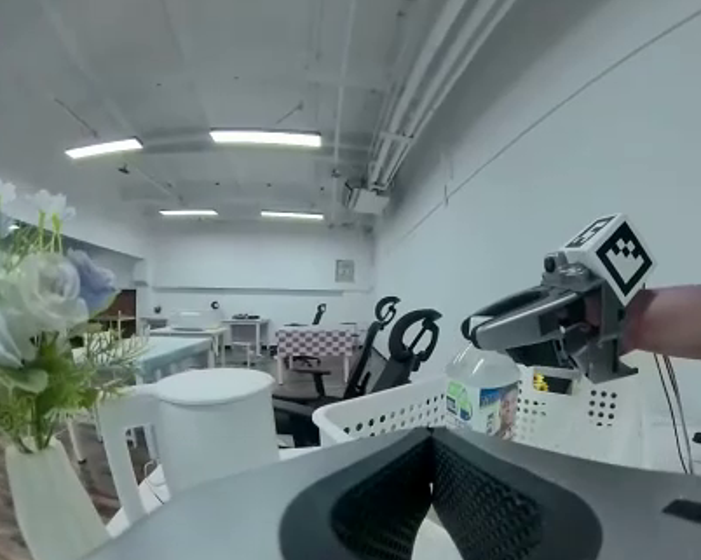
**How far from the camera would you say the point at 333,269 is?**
Approx. 21.2 feet.

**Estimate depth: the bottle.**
Approx. 0.6 feet.

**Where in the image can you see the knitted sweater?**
I can't spot any knitted sweater.

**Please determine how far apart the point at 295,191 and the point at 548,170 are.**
Approx. 17.5 feet.

